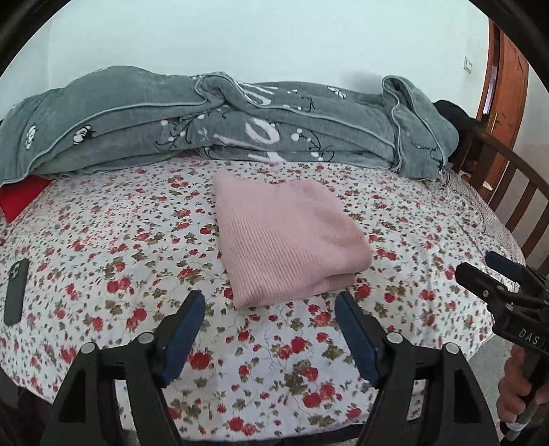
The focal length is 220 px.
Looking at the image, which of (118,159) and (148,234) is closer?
(148,234)

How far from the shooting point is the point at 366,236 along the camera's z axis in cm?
36.9

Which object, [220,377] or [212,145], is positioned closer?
[220,377]

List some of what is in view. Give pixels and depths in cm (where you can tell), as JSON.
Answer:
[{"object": "pink sweater", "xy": [288, 239], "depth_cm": 27.2}, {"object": "bed", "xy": [96, 246], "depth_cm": 28.7}, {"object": "phone", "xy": [15, 293]}]

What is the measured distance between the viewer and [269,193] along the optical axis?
0.383 meters

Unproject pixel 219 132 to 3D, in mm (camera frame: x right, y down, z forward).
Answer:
(-139, -234, 513)

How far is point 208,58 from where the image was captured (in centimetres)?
63.1

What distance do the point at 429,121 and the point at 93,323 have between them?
0.990m

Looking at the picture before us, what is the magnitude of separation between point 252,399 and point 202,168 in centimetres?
50.7

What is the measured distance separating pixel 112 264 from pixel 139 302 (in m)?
0.090

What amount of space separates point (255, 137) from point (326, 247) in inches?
15.47

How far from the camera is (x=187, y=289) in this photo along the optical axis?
0.845 feet

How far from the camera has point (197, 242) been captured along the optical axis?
327 millimetres

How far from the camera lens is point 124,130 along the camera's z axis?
43.3 centimetres

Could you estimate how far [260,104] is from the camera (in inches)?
22.63

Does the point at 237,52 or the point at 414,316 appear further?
the point at 237,52

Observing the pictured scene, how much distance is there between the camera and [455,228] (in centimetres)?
43.9

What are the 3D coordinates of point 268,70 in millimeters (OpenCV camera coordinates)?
(-21, -603, 709)
